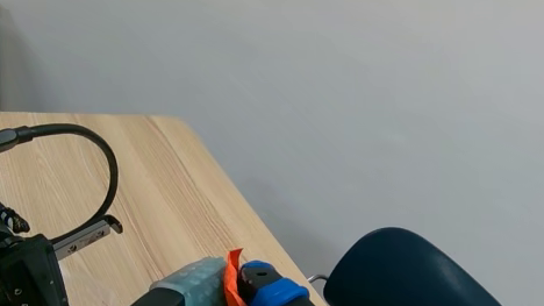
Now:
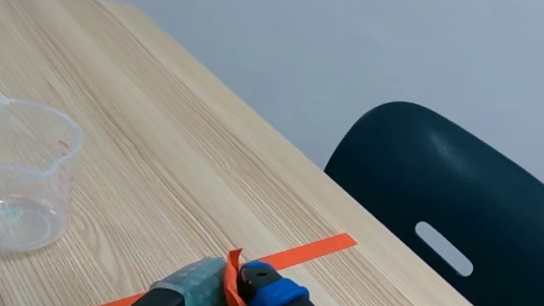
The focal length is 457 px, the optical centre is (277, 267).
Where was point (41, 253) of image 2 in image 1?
out of view
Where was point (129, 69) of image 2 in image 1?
[169, 193]
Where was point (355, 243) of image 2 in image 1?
out of view
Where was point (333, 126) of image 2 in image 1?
[353, 214]
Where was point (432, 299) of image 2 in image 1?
out of view
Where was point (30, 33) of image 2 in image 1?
[94, 162]
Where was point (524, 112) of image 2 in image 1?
[532, 215]
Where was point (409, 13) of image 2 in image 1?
[424, 126]
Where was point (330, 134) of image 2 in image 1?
[351, 221]
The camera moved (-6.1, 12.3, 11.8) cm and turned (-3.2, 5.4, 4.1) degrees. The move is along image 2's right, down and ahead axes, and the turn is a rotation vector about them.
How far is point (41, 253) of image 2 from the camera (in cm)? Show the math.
In image 1: out of view, so can't triangulate
Estimated depth ≈ 35.0 cm
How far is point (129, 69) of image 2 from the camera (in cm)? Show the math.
In image 1: (169, 193)
Lens distortion: small
Without the rotation = (169, 193) rotated by (3.2, -5.4, -4.1) degrees = (115, 174)
Disparity in y = 174 - 69 = 105 px
Pixels from centre = 174 - 267 = -93 px
Depth = (focal length · move down - pixels from centre · move ahead) / disparity = (457 · 12.3 - (-93) · 11.8) / 105 = (5621.1 - (-1097.4)) / 105 = 6718.5 / 105 = 64.0 cm
